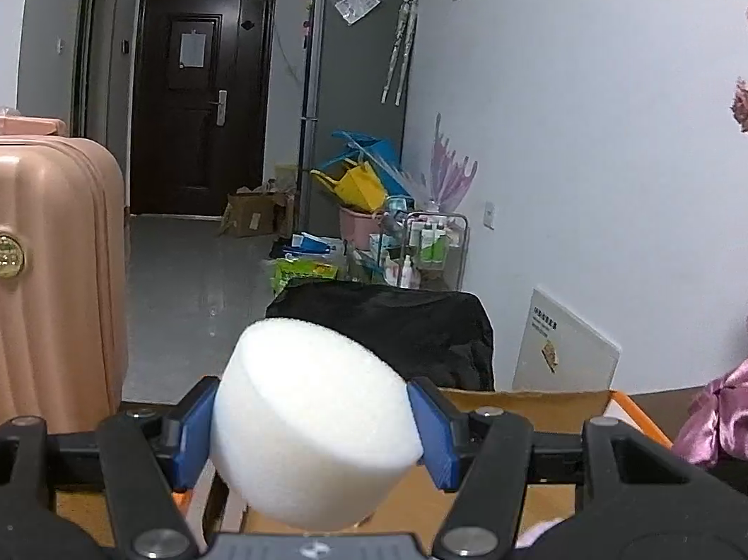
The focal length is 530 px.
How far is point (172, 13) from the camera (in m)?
4.100
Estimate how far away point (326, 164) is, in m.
2.637
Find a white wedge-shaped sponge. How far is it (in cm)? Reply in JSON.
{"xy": [314, 433], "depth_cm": 11.4}
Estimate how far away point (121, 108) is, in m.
4.012
